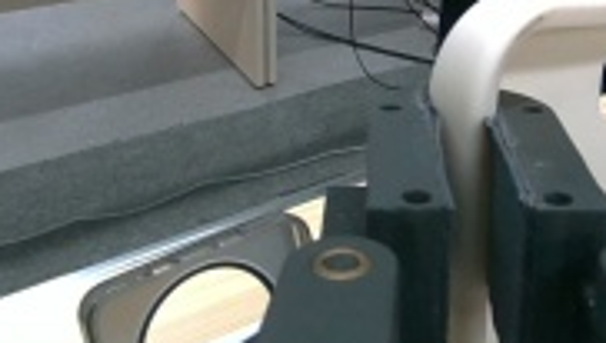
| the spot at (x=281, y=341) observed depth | 6.3 centimetres |
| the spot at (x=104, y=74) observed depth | 197.1 centimetres |
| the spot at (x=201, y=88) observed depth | 192.2 centimetres |
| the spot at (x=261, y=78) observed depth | 190.9 centimetres |
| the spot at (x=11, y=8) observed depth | 153.5 centimetres |
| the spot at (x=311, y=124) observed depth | 178.2 centimetres |
